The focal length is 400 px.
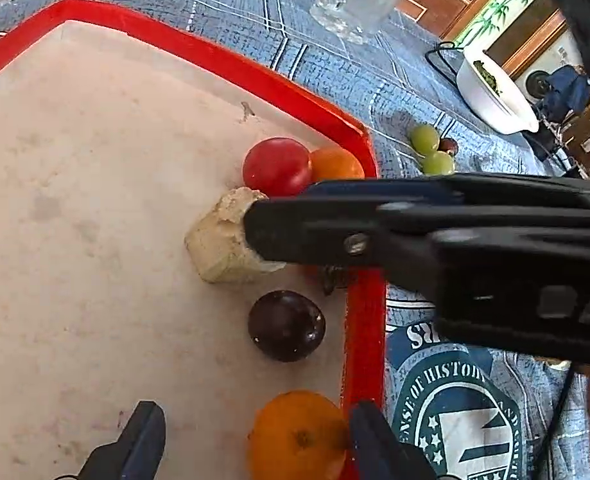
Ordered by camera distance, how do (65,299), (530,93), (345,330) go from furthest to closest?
(530,93), (345,330), (65,299)

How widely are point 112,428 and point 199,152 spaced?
134 millimetres

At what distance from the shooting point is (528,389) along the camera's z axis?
229 mm

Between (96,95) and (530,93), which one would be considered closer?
(96,95)

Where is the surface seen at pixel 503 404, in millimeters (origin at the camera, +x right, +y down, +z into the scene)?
(130, 93, 203)

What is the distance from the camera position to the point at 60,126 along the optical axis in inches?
6.11

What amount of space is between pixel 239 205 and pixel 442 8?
1231 millimetres

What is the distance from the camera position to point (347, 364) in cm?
15.7

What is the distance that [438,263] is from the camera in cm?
6.0

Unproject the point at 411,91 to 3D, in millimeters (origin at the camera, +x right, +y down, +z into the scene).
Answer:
(129, -166, 402)

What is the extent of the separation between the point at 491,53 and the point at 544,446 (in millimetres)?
1440

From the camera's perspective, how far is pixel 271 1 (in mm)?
373

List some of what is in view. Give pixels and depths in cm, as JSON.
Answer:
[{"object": "orange", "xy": [296, 442], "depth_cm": 10.5}, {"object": "red-rimmed tray", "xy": [122, 15], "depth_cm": 18.4}]

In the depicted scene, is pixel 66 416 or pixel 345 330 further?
pixel 345 330

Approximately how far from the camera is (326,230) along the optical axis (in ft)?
0.326

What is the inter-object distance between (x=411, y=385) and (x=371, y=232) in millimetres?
122

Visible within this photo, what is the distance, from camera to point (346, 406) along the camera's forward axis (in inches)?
5.73

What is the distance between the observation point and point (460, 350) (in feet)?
0.680
